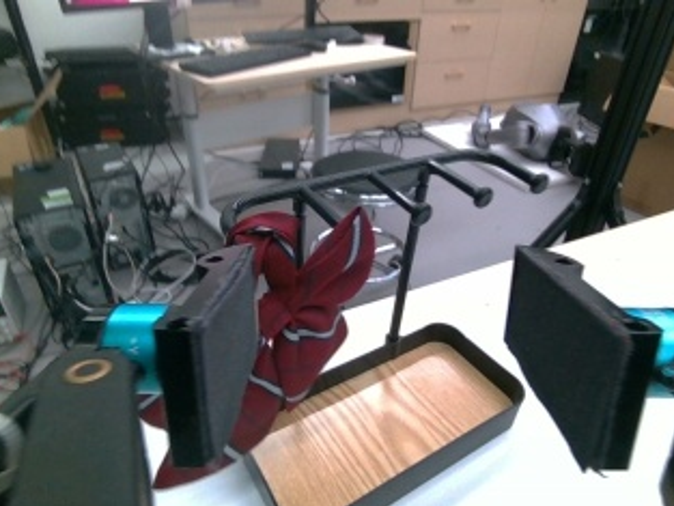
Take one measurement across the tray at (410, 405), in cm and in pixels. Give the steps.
Physical span ~ 10.6 cm
Edge pixels: (343, 364), (419, 484)
Span in pixels = sqrt((419 - 343)**2 + (484 - 364)**2) = 142 px
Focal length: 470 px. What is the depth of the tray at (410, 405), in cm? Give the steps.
Distance from the camera = focal length * physical span / span in pixels = 470 * 10.6 / 142 = 35.1 cm
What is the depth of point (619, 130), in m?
1.35
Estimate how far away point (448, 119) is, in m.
3.11
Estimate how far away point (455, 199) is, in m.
2.16
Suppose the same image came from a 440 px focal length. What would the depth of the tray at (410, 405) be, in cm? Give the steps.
Distance from the camera = focal length * physical span / span in pixels = 440 * 10.6 / 142 = 32.8 cm
